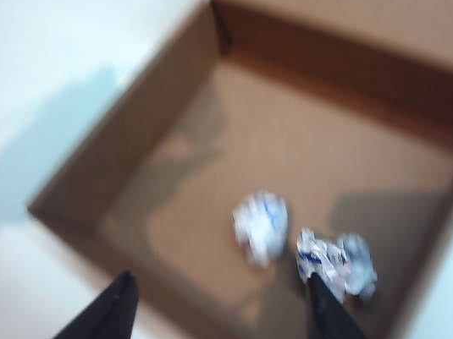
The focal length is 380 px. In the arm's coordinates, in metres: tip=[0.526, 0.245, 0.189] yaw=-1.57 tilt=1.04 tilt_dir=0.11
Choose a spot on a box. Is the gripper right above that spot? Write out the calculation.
Box: pixel (338, 79)
Spot straight below the gripper: (290, 317)
Error right in the picture ≈ 0.037 m
Error up in the picture ≈ 0.152 m
Picture right, in the arm's axes = (cos(yaw), sin(yaw)) = (cos(-1.57), sin(-1.57)) = (0.001, -1.000)
Picture up, in the arm's axes = (-sin(yaw), cos(yaw)) = (1.000, 0.001)
Move = error right * picture right + error up * picture up = 0.037 * (0.001, -1.000) + 0.152 * (1.000, 0.001) = (0.152, -0.037) m
Target = tip + move = (0.526, 0.245) + (0.152, -0.037) = (0.678, 0.208) m
Length of the move = sqrt(0.152^2 + (-0.037)^2) = 0.156 m
Lined up (within 0.02 m)? 0.156 >= 0.02, so no
